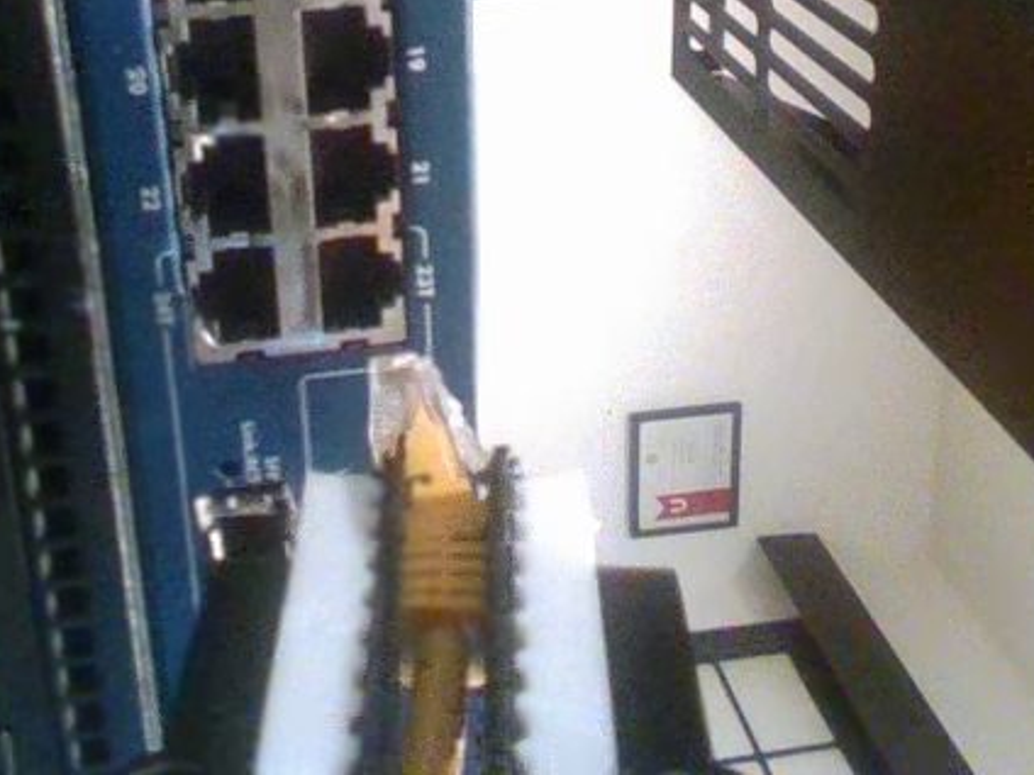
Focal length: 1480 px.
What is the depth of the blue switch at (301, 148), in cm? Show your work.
Actual size: about 4.3 cm
Endpoints: (89, 154), (469, 145)
Size in the image = sqrt((469 - 89)^2 + (154 - 145)^2) = 380 px
Depth = focal length * actual size / size in the image = 1480 * 4.3 / 380 = 16.7 cm
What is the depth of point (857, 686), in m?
2.83
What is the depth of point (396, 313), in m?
0.18
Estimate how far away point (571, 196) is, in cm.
267.9
